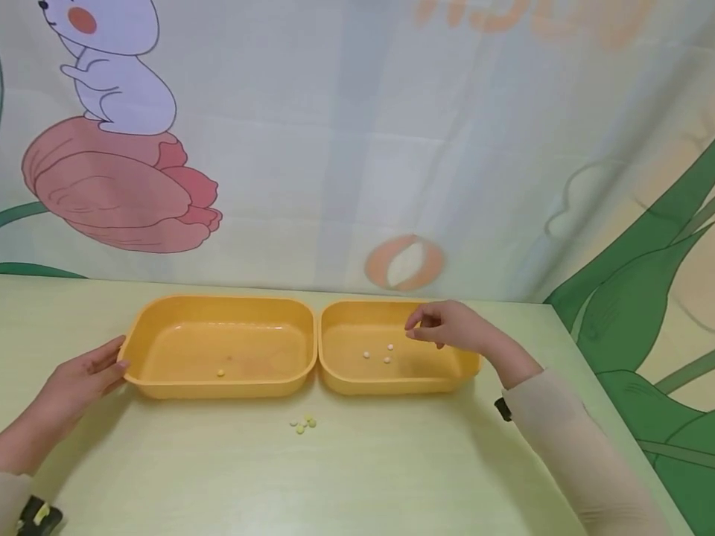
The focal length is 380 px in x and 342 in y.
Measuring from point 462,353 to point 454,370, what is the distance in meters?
0.039

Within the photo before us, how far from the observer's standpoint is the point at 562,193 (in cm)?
58.7

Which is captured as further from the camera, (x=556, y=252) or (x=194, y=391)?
(x=556, y=252)

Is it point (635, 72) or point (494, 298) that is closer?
point (635, 72)

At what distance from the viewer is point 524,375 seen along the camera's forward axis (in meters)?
0.408

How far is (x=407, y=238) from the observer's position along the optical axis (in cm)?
65.0

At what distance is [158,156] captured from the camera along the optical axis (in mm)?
510

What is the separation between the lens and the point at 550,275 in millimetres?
724

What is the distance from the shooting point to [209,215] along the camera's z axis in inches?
22.87

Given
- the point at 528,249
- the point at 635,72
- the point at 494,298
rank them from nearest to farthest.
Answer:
1. the point at 635,72
2. the point at 528,249
3. the point at 494,298

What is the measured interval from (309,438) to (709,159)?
641 mm

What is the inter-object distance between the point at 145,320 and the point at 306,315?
0.751 feet

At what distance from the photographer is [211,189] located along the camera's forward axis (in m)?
0.548

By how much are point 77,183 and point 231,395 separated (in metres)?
0.376

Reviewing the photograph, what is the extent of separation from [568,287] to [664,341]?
216 mm

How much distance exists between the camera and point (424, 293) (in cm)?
74.2

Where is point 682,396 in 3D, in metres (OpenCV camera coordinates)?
(0.424, 0.186, 0.482)

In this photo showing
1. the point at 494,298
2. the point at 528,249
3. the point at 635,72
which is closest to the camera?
the point at 635,72

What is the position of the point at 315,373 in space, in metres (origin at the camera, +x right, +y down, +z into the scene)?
(-0.061, 0.176, 0.577)

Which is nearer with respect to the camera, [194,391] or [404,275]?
[194,391]

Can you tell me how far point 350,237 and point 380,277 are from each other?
0.115m

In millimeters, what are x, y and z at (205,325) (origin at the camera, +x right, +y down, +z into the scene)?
(-228, 95, 589)

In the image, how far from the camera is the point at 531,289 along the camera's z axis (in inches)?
29.56
